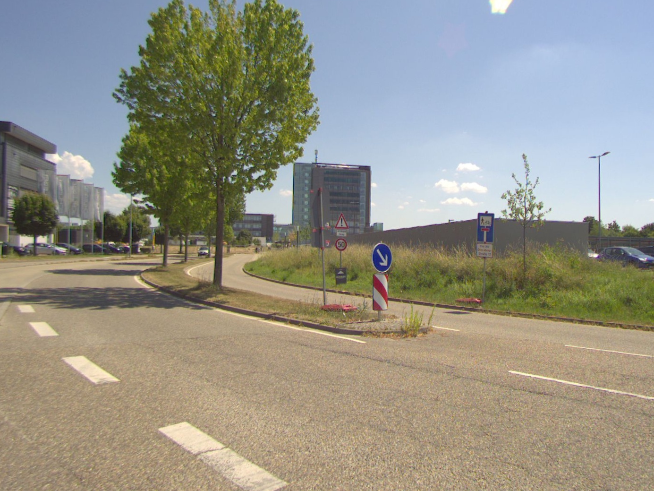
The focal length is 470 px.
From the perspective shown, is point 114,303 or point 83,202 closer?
point 114,303

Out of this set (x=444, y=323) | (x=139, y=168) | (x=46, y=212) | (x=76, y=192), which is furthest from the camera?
(x=76, y=192)

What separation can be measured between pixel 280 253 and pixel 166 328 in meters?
30.3

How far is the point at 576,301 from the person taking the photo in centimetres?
1344

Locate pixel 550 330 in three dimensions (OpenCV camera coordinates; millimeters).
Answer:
(5073, 1851, 10300)

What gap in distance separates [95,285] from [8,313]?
29.7 feet

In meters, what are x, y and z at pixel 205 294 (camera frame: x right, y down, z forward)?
(-3.67, 1.43, 14.61)

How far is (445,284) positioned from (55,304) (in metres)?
12.3

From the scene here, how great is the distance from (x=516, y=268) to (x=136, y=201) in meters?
22.3

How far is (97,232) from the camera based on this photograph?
198 ft

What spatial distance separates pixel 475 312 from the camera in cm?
1373

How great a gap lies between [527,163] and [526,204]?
1381mm

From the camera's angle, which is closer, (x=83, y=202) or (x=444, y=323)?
(x=444, y=323)

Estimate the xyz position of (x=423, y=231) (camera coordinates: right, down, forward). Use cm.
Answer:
(598, -83, 2837)

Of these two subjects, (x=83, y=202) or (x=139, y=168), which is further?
(x=83, y=202)

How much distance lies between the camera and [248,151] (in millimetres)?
15835

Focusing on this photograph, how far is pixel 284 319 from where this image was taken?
410 inches

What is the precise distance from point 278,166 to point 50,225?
3548 centimetres

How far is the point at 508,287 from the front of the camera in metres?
15.4

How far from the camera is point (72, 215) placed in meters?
51.7

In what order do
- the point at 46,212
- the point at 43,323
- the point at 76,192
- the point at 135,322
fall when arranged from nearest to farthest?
the point at 43,323, the point at 135,322, the point at 46,212, the point at 76,192

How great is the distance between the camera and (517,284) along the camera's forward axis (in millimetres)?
15539

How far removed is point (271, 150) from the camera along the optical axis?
1449 cm
